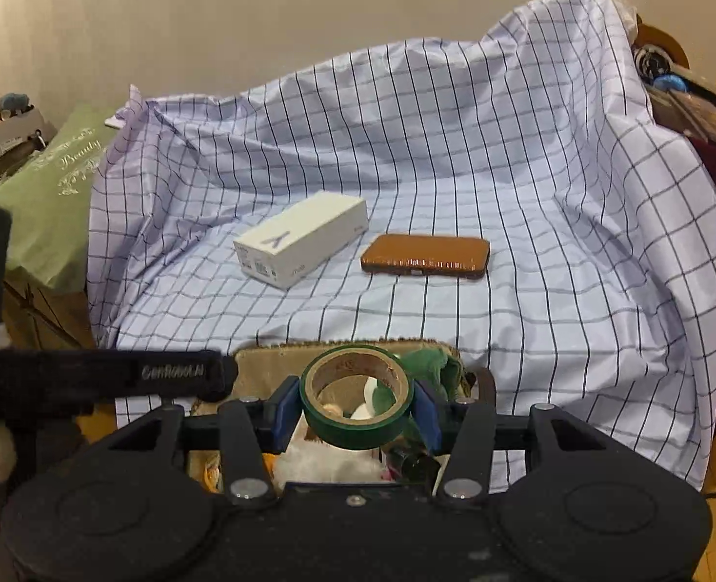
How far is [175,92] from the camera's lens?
0.66 meters

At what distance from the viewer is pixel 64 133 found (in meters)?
0.54

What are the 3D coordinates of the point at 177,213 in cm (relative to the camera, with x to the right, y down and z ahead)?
(-34.5, -15.0, 62.9)

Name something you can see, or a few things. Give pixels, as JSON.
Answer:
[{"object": "brown cardboard core", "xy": [356, 394]}]

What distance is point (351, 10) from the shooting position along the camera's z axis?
0.54 metres

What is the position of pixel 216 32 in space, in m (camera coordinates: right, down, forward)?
(-0.295, -0.540, 0.576)

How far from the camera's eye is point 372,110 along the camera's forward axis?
59.5 cm

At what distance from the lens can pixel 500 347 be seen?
32.7cm

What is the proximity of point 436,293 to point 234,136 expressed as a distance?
19.90 inches

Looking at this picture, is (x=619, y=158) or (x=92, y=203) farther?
(x=92, y=203)

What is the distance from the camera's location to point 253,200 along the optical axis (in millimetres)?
692

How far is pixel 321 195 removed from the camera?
569mm

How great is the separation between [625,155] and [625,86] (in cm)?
12.3

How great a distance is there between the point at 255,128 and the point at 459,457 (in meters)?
0.70

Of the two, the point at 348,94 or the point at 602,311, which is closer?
the point at 602,311

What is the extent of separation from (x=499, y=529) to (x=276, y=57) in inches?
30.42

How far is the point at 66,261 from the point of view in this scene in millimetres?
408
